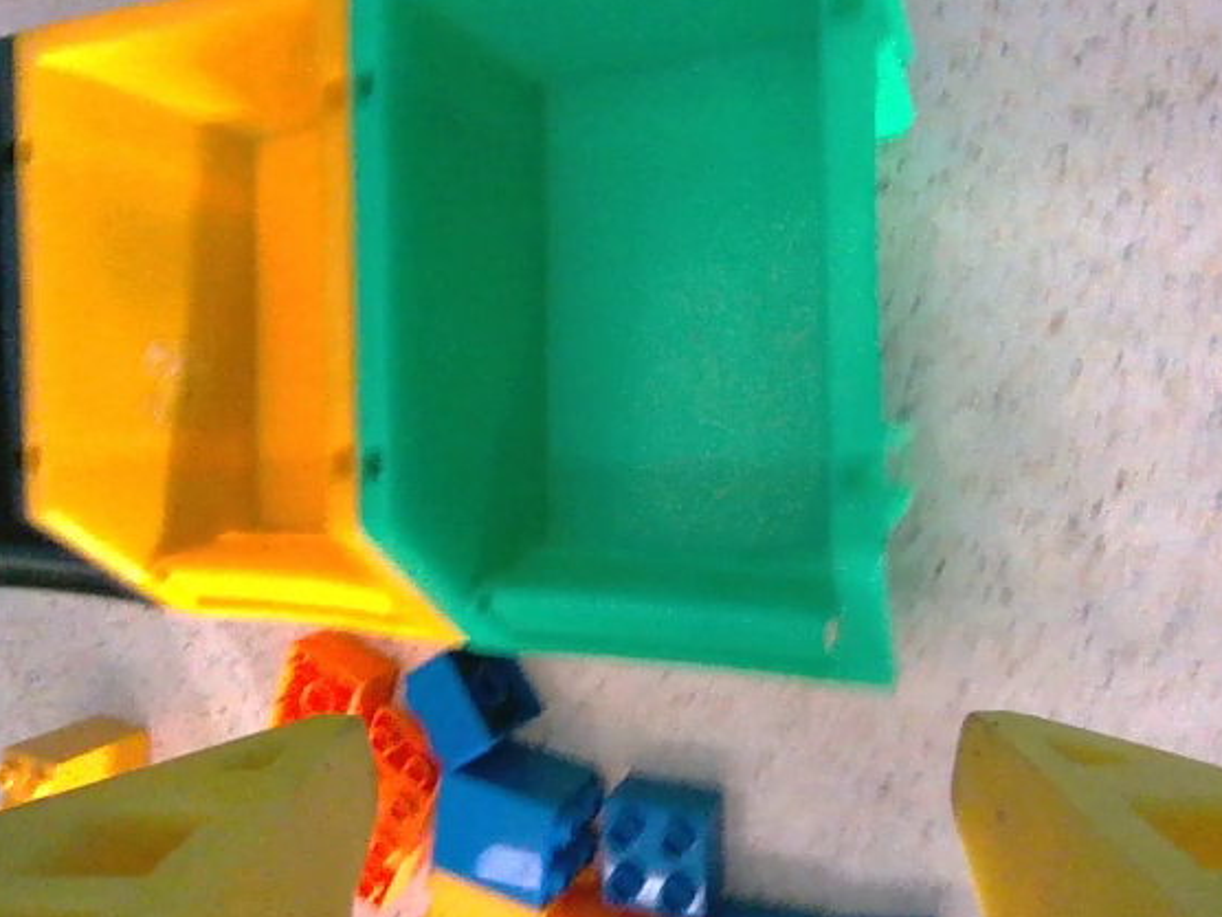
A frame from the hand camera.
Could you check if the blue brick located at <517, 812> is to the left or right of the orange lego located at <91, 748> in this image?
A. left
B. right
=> B
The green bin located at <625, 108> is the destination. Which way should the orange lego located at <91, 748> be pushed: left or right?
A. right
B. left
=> A
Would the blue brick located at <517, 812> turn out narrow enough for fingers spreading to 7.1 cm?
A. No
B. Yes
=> B
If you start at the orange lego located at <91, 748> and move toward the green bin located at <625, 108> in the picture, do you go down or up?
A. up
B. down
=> A
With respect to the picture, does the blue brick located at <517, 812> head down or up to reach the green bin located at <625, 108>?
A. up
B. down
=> A
